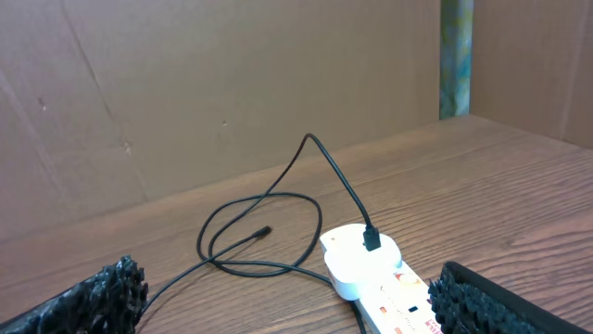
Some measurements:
* **line length the surface at column 90, row 162 to the surface at column 328, row 72:** 48.8 cm
* **the surface at column 151, row 294 distance to camera:** 36.6 cm
* **the surface at column 90, row 162 camera range:** 56.6 cm
* **the surface at column 44, row 241 range from camera:** 54.7 cm
* **the surface at column 282, row 219 z-depth:** 45.5 cm
* **nearest to cam (the surface at column 328, row 72|the surface at column 163, row 269):** the surface at column 163, row 269
